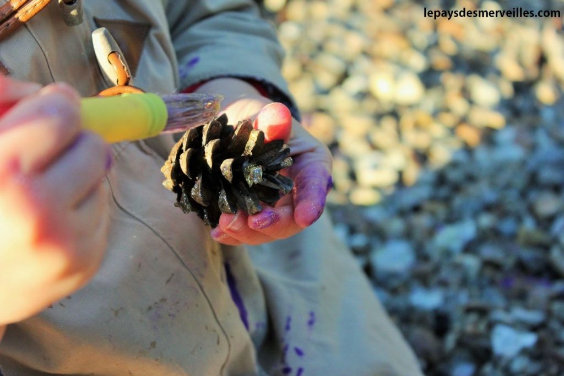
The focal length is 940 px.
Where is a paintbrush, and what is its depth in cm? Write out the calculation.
Position in the image: (146, 114)
Edges: (81, 119), (218, 108)
Size in pixels = √((218 - 81)² + (119 - 108)²) = 137 px
Real size ≈ 5.6 cm
Depth = focal length × real size / size in pixels = 940 × 5.6 / 137 = 38.4 cm
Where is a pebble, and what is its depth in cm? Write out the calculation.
Position in the image: (394, 258)
Edges: (372, 262), (415, 253)
Size in pixels = √((415 - 372)² + (262 - 253)²) = 44 px
Real size ≈ 3.7 cm
Depth = focal length × real size / size in pixels = 940 × 3.7 / 44 = 79.0 cm
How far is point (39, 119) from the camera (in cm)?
34.3
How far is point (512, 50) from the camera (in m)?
0.967
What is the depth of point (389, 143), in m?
0.909
